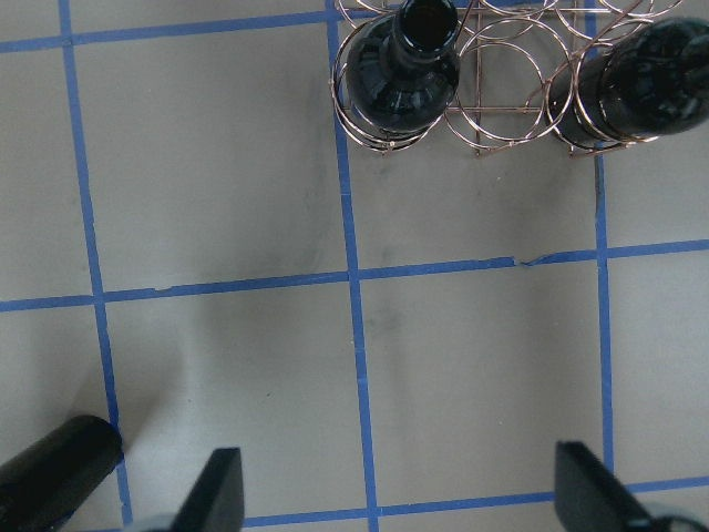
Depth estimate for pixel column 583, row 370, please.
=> 0.499 meters
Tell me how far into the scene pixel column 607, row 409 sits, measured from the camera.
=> 0.503 meters
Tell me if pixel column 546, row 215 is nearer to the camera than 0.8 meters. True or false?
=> true
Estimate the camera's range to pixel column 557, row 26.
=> 0.468 meters
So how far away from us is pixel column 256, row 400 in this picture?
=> 0.500 meters
